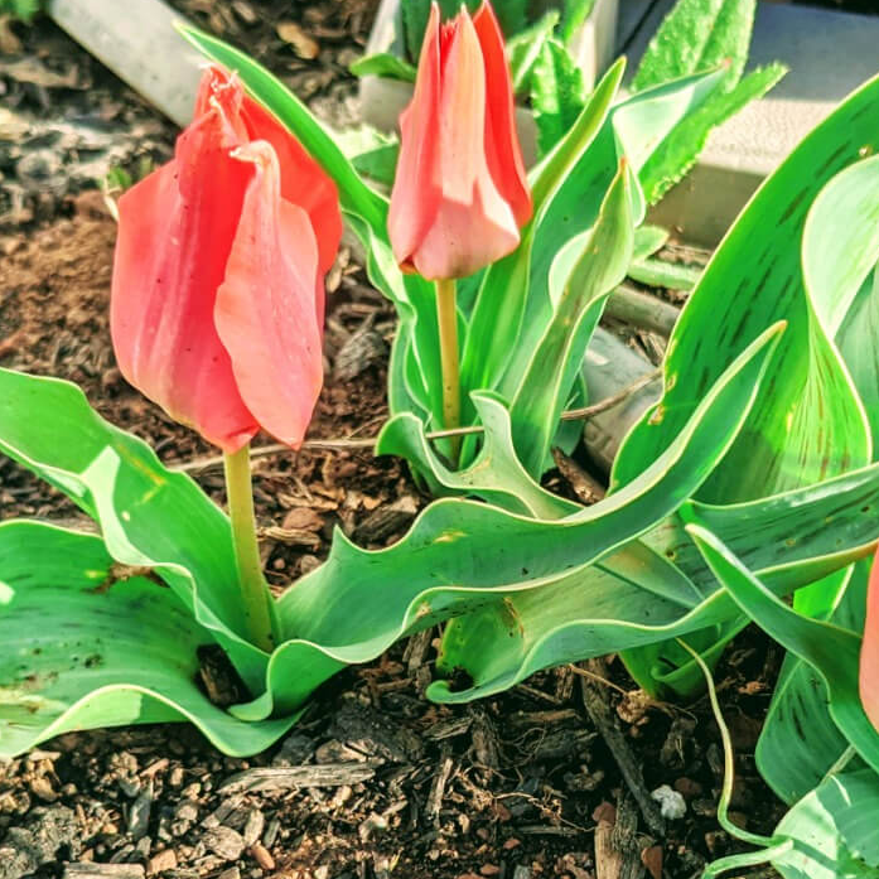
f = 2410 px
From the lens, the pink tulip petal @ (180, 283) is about 42.8cm away.
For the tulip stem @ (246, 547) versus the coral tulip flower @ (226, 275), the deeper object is the tulip stem.
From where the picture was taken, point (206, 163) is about 41.9cm away.
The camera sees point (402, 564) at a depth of 49.5cm.
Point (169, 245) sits 42.6cm from the camera.
